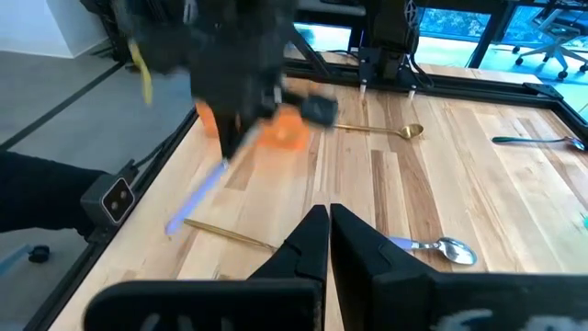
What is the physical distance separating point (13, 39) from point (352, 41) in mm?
3059

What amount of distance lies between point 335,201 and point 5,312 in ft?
4.254

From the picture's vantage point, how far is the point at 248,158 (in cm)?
47.7

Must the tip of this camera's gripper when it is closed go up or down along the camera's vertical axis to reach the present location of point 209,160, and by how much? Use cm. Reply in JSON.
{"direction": "up", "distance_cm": 2.8}

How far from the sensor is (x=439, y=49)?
3.083 metres

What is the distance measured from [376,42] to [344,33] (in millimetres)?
357

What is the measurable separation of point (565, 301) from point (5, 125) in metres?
2.593

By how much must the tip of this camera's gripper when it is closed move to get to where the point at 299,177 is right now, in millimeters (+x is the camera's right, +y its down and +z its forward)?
(-11, -1, 342)

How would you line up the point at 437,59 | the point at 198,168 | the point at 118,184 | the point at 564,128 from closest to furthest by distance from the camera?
the point at 118,184 → the point at 198,168 → the point at 564,128 → the point at 437,59

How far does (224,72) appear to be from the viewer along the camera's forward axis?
212 millimetres

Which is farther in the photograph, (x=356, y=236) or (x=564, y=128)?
(x=564, y=128)

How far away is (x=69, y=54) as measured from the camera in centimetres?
253.9

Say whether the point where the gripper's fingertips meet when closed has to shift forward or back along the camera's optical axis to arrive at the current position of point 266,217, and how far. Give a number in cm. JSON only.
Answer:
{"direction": "forward", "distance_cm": 28.4}

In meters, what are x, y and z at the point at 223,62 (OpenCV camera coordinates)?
(-0.053, -0.073, 0.210)

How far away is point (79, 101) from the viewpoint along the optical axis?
2.083m

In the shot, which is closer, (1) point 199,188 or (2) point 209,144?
(1) point 199,188

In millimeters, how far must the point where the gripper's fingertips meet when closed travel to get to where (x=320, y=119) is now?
170

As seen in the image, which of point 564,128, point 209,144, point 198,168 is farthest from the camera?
point 564,128

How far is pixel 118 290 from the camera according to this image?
3.5 cm

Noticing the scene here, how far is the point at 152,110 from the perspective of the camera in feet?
6.698

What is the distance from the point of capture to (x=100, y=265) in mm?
330

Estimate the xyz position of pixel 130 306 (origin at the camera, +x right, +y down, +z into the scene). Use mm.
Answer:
(-20, 17, 36)

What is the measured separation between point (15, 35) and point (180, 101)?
5.411ft

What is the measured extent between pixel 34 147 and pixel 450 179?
214.8cm

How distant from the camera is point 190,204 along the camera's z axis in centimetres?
40.2

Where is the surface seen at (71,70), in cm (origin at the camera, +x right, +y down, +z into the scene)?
(-187.3, -78.8, 242.7)

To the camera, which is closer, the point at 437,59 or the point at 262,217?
the point at 262,217
